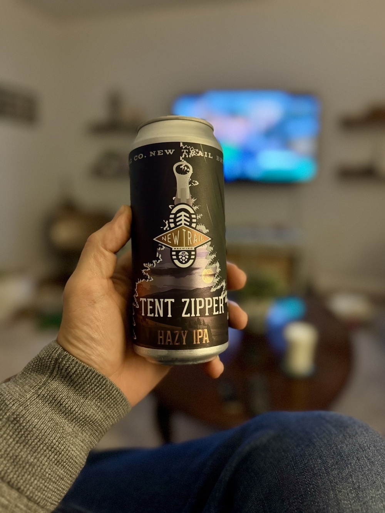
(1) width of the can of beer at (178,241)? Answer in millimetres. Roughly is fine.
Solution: 59mm
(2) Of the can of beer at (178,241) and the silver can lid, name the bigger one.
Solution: The can of beer
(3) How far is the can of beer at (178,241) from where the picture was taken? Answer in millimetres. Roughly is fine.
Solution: 317mm
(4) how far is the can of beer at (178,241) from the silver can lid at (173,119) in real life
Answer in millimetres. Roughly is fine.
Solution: 83mm
